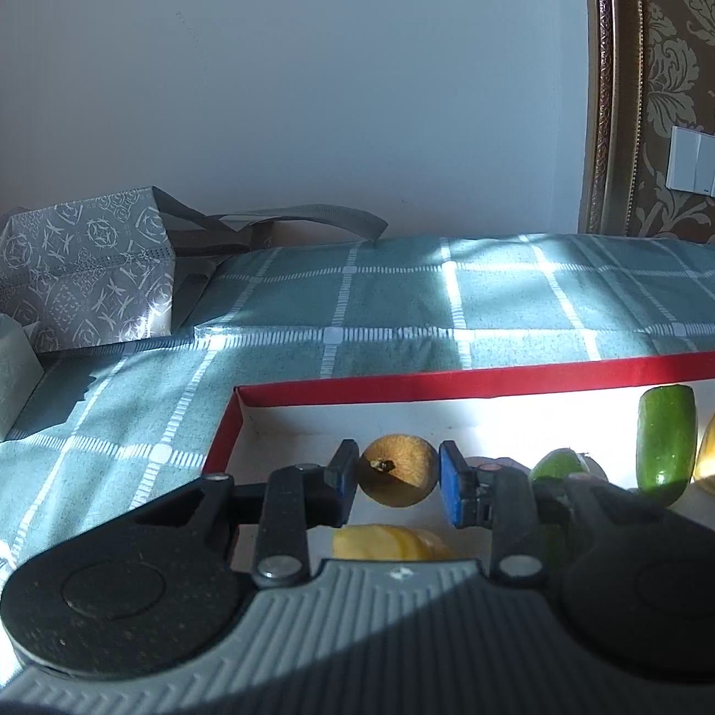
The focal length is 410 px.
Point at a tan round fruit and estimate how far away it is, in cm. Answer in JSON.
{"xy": [396, 472], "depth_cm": 13.1}
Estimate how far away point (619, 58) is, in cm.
33.4
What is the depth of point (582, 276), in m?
0.34
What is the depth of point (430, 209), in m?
0.54
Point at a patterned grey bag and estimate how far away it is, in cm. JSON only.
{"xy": [118, 267], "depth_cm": 27.0}
